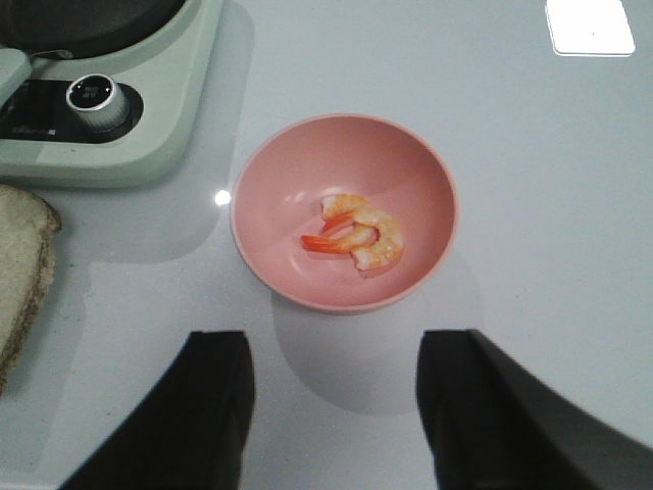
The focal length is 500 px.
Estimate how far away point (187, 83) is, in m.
0.346
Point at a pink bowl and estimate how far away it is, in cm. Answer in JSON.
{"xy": [324, 155], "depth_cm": 34.1}
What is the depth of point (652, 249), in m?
0.339
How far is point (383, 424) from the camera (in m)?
0.300
